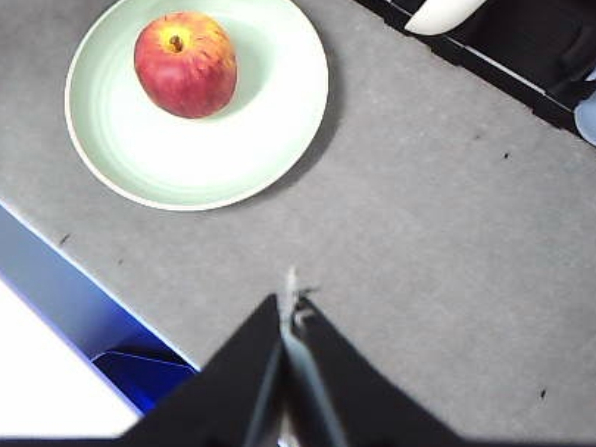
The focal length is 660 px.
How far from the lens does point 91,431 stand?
452 millimetres

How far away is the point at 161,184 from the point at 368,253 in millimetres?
158

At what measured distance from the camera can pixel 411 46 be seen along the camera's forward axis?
1.674 feet

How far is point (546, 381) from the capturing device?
17.31 inches

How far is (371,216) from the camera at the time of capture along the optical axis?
0.477 metres

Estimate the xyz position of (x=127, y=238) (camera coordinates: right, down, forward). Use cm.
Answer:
(-12.4, 1.1, 48.3)

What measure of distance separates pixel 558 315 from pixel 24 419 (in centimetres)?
36.5

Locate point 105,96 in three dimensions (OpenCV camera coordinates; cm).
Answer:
(-14.7, -9.7, 50.0)

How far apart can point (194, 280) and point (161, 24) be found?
0.181 m

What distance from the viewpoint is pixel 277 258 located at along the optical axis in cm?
47.4

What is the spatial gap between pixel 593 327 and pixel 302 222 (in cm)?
20.6

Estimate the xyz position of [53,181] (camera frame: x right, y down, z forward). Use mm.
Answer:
(-184, -32, 498)

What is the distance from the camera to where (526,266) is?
46.0cm

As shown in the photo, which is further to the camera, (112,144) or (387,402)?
(112,144)

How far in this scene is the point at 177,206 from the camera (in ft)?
1.532

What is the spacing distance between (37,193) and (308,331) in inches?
17.09

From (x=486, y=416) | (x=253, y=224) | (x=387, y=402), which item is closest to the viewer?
(x=387, y=402)

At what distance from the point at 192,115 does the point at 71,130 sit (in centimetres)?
9.0

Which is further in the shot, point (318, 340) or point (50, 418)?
point (50, 418)

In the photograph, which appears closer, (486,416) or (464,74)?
(486,416)

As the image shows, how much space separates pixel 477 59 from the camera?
482mm

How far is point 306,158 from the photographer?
0.492 meters

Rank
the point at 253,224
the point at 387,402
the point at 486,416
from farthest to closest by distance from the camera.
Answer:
1. the point at 253,224
2. the point at 486,416
3. the point at 387,402
